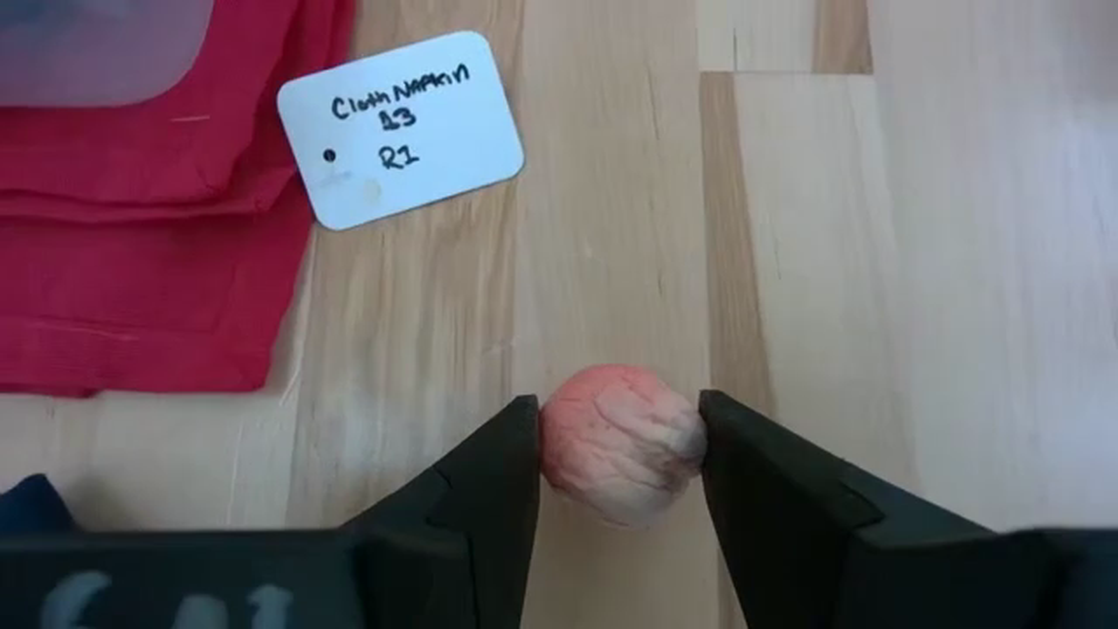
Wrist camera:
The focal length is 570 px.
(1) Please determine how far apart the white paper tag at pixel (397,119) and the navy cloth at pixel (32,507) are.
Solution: 108 mm.
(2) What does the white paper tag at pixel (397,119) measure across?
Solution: 50 mm.
